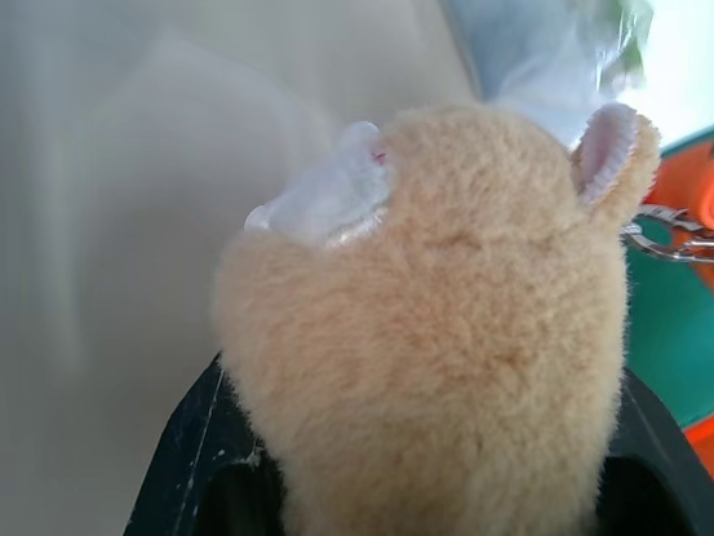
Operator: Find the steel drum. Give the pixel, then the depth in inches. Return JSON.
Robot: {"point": null, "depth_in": null}
